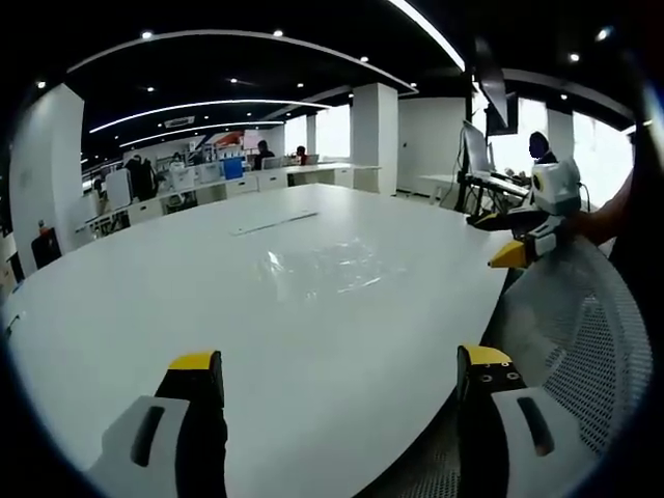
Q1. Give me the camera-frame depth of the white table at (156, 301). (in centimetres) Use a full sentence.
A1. From the viewpoint of this photo, the white table at (156, 301) is 27.0 centimetres away.

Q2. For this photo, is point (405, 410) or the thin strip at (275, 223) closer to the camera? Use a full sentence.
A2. Between the thin strip at (275, 223) and point (405, 410), the nearer to the camera turns out to be point (405, 410).

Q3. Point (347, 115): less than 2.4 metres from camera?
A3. Nope.

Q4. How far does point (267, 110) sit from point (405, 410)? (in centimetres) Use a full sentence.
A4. The Euclidean distance from point (405, 410) to point (267, 110) measures 718.9 centimetres.

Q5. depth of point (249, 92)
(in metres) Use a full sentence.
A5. Measured from the camera, point (249, 92) is 3.951 metres away.

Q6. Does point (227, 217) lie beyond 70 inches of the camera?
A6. Nope.

